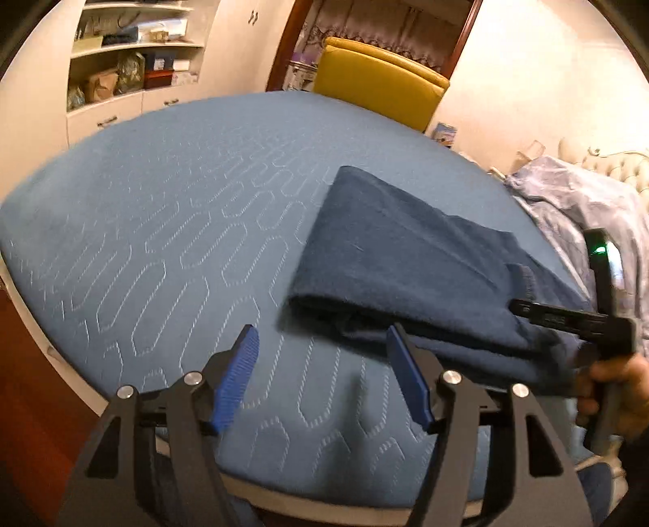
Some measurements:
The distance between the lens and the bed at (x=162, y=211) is 7.1 inches.
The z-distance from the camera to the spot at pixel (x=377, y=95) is 54.1 inches.
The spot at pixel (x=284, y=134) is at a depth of 16.5 inches.
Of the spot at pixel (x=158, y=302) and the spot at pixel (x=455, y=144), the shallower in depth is the spot at pixel (x=158, y=302).
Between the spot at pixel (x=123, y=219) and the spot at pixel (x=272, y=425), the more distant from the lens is the spot at pixel (x=123, y=219).
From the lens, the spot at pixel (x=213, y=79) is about 54.9 inches away.
